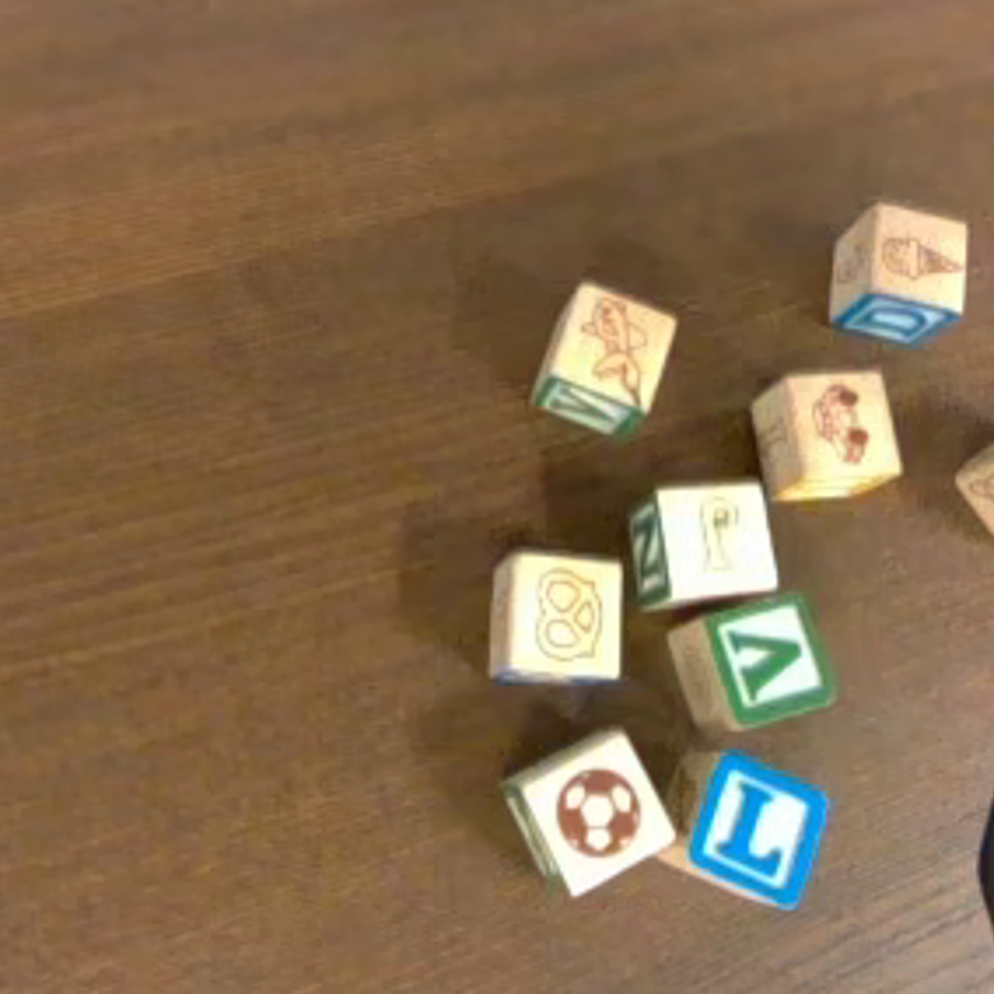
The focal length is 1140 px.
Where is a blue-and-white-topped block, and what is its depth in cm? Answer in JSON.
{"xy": [750, 817], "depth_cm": 28.6}
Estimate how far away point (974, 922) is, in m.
0.316
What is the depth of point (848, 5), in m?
0.408
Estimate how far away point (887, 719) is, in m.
0.331
